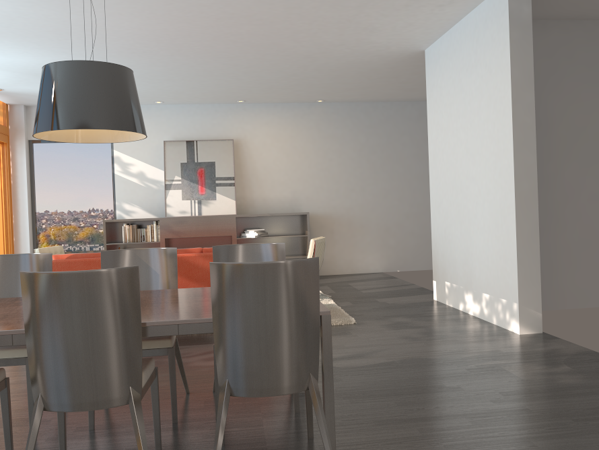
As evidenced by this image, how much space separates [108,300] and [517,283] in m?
3.97

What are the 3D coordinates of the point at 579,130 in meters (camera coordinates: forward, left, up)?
(6.45, -3.05, 1.03)

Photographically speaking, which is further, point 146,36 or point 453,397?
point 146,36

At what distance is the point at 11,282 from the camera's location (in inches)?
151

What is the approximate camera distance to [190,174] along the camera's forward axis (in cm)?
1035

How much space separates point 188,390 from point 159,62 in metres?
4.97

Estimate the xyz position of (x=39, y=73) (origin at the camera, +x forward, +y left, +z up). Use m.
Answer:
(7.99, 3.46, 2.02)

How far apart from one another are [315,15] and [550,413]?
14.2 feet

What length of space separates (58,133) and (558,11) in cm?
519

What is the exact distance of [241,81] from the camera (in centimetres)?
892

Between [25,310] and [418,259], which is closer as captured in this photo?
[25,310]

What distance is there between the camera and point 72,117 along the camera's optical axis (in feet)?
9.46

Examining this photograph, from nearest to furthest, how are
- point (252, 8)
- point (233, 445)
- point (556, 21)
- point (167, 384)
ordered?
point (233, 445) < point (167, 384) < point (252, 8) < point (556, 21)

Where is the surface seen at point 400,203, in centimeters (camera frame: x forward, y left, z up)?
(1105, -187, 39)

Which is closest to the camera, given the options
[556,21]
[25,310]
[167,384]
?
[25,310]

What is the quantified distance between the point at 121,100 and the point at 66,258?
10.5 ft

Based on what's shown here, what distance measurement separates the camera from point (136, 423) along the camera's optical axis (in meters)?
2.50

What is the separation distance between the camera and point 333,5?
18.8 ft

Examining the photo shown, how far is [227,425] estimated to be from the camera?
3.33m

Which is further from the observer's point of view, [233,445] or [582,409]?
[582,409]

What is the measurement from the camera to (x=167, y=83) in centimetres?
889

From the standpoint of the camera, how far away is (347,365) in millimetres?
4497

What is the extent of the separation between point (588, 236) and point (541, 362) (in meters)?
2.71
